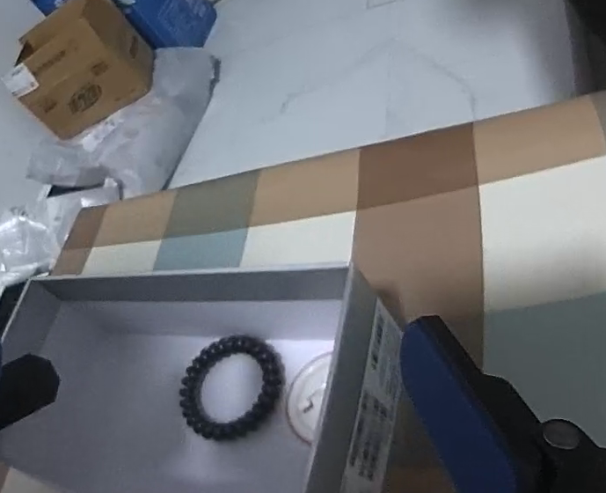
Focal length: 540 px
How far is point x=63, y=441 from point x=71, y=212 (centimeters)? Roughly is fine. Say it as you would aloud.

Eighty-six centimetres

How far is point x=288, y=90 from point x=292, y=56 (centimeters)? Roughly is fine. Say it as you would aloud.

Eleven centimetres

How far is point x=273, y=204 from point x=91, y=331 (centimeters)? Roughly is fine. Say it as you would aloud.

Thirteen centimetres

